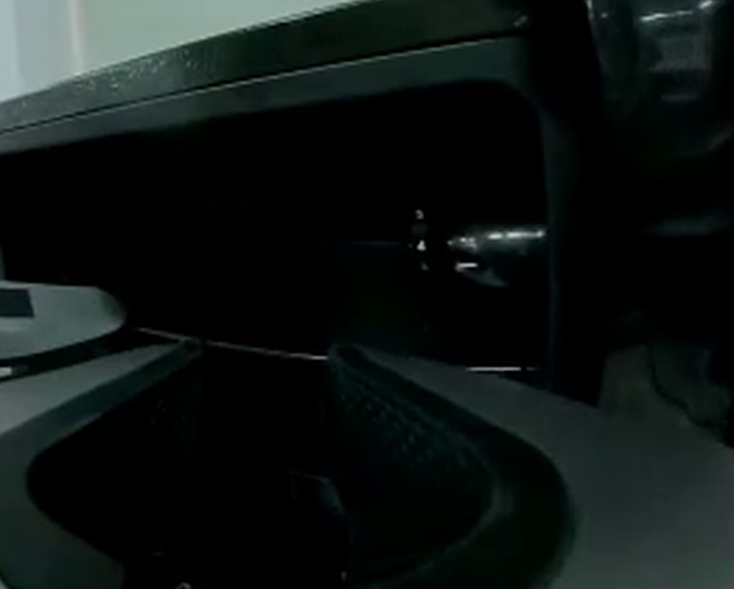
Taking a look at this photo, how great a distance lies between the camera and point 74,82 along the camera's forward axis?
0.151 meters

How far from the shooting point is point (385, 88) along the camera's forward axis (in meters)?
0.122

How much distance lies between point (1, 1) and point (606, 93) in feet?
3.951

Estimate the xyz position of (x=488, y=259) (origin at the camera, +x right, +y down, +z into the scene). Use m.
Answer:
(0.050, -0.013, 0.178)

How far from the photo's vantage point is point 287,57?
124 mm

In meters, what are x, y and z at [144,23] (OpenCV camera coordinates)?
(-0.499, -0.592, 0.730)

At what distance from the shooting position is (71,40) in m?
0.763

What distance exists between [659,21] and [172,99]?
16.0 centimetres

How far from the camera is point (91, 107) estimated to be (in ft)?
0.508

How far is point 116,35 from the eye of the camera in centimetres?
75.9

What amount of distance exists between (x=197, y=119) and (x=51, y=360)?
0.131 m

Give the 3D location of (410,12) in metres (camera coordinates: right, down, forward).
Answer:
(0.017, -0.082, 0.109)

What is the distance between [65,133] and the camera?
0.166 m

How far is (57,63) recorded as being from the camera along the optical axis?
74.5 centimetres

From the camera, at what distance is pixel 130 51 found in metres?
0.770
